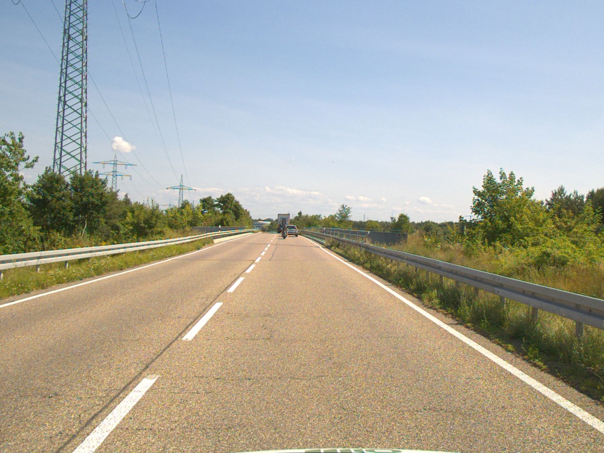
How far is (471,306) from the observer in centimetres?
1033

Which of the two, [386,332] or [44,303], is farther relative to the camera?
[44,303]

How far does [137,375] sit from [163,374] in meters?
0.26

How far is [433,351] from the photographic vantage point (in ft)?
24.7

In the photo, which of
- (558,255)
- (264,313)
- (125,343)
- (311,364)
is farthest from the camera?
(558,255)

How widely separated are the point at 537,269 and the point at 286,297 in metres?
6.73

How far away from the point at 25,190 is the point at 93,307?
18809 millimetres

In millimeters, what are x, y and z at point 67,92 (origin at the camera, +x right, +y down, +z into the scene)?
(-24790, -13453, 65045)

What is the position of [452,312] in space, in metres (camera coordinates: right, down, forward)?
(2.61, 1.42, 10.49)

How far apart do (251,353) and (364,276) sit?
1170cm

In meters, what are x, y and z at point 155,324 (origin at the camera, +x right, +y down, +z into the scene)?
(-2.27, 1.46, 9.58)

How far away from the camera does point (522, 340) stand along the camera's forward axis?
25.5ft

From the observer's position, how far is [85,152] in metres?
65.4

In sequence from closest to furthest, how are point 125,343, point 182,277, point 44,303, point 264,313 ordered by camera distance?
point 125,343, point 264,313, point 44,303, point 182,277

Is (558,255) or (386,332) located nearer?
(386,332)

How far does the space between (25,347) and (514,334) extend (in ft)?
20.8

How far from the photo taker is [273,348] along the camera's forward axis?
25.4 ft

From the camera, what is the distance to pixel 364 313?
10861 millimetres

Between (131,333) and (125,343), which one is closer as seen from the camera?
(125,343)

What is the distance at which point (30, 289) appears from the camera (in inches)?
520

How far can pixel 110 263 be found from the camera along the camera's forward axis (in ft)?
64.4

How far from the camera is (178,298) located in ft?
43.0

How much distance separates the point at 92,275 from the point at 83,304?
19.7 feet
